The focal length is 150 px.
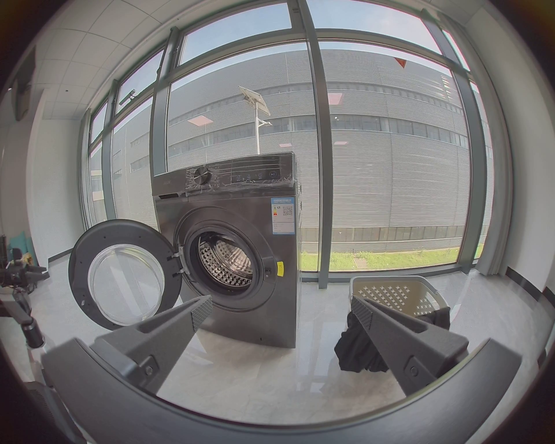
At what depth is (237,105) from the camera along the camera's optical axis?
97.7 cm

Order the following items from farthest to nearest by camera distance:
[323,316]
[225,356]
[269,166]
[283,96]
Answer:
[283,96]
[323,316]
[225,356]
[269,166]

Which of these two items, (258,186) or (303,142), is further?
(303,142)

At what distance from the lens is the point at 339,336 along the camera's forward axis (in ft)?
2.061

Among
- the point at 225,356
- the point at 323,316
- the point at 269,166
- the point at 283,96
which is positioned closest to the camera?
the point at 269,166

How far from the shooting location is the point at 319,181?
3.154 feet

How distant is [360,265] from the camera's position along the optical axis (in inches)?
43.49

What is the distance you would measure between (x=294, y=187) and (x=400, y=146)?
3.431ft

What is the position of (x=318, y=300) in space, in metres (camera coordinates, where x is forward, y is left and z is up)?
(0.926, -0.272, -0.532)

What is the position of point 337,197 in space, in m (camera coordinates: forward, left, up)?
(1.019, -0.424, 0.175)

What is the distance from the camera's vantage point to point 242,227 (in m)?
0.469

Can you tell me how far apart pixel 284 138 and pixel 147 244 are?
1.015 meters

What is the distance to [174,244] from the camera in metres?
0.553

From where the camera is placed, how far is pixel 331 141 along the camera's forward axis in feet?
2.639

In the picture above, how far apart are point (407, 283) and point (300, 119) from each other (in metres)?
1.168

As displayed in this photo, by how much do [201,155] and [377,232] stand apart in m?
1.565

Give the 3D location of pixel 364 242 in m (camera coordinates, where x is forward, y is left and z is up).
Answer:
(1.056, -0.672, -0.157)

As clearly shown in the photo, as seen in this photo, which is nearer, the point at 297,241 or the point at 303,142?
the point at 297,241

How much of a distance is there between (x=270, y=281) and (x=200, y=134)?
1297 mm

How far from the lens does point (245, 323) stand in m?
0.577

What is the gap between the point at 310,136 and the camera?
94.8 centimetres

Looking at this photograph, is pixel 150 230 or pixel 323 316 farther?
pixel 323 316

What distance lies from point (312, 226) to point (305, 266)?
341 mm
